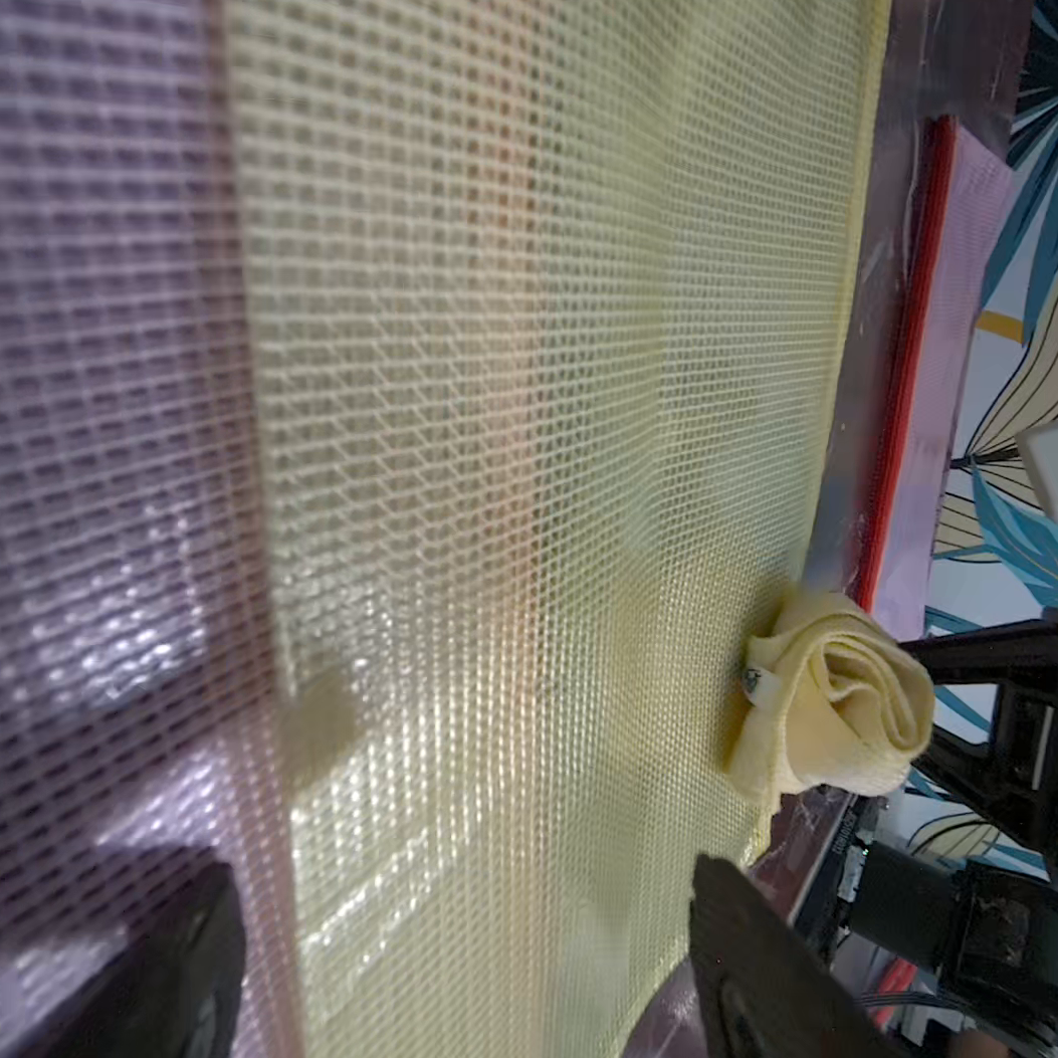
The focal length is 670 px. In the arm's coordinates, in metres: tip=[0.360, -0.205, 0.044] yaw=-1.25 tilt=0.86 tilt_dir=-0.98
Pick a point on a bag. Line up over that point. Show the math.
Bag: pixel (546, 429)
Spot straight below the gripper: (350, 803)
Gap right in the image: about 0.047 m
Gap up in the image: about 0.053 m
Image right, in the arm's axes = (cos(yaw), sin(yaw)) = (cos(-1.25), sin(-1.25)) = (0.315, -0.949)
Image up, in the arm's axes = (-sin(yaw), cos(yaw)) = (0.949, 0.315)
Move = gap right * image right + gap up * image up = 0.047 * (0.315, -0.949) + 0.053 * (0.949, 0.315) = (0.065, -0.028) m
Goal = tip + move = (0.360, -0.205) + (0.065, -0.028) = (0.425, -0.233) m
Length of the move = sqrt(0.065^2 + (-0.028)^2) = 0.071 m
Already lined up (within 0.02 m)? 0.071 >= 0.02, so no
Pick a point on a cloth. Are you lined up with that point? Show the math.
Cloth: pixel (830, 710)
Spot straight below the gripper: (350, 803)
Gap right in the image: about 0.180 m
Gap up in the image: about -0.052 m, ignoring height (the point only appears above the landing spot because of the viewpoint)
Image right, in the arm's axes = (cos(yaw), sin(yaw)) = (cos(-1.25), sin(-1.25)) = (0.315, -0.949)
Image up, in the arm's axes = (-sin(yaw), cos(yaw)) = (0.949, 0.315)
Move = gap right * image right + gap up * image up = 0.180 * (0.315, -0.949) + (-0.052) * (0.949, 0.315) = (0.007, -0.187) m
Goal = tip + move = (0.360, -0.205) + (0.007, -0.187) = (0.367, -0.392) m
Length of the move = sqrt(0.007^2 + (-0.187)^2) = 0.187 m
Lined up (within 0.02 m)? 0.187 >= 0.02, so no
